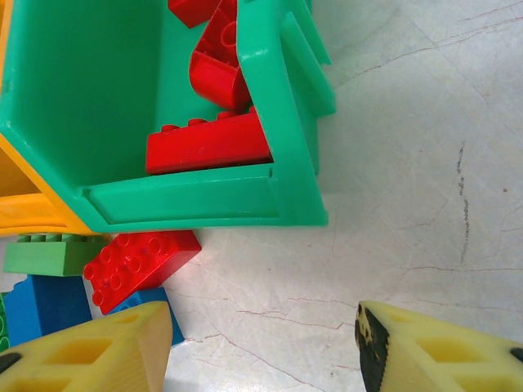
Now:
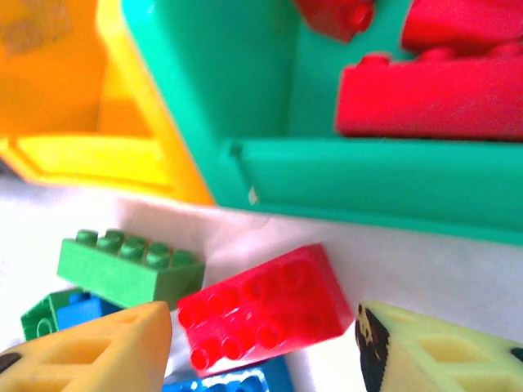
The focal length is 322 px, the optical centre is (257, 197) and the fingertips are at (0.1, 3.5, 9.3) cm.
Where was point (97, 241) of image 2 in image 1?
[31, 238]
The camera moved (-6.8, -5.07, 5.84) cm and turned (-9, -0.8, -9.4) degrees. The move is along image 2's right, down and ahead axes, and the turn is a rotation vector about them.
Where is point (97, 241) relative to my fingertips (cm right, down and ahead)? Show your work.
Same point in image 1: (31, 238)
Lens distortion: small
Without the rotation = (31, 238) rotated by (9, 0.8, 9.4) degrees = (38, 151)
Parallax in y = 151 - 241 = -90 px
Pixels from centre = 151 - 197 = -46 px
Depth = (focal length * move down - pixels from centre * move ahead) / parallax = (322 * (-5.07) - (-46) * 5.84) / (-90) = (-1632.54 - (-268.64)) / (-90) = -1363.9 / (-90) = 15.2 cm
Right of the camera = (x - centre x) * depth / focal length = (97 - 257) * 15.2 / 322 = -7.6 cm
Down from the camera = (y - centre y) * depth / focal length = (241 - 197) * 15.2 / 322 = 2.1 cm
From the fingertips = (right, down, depth) - fingertips = (-7.6, 2.1, 15.2) - (0.1, 3.5, 9.3) = (-7.7, -1.4, 5.9) cm
Between the fingers? no
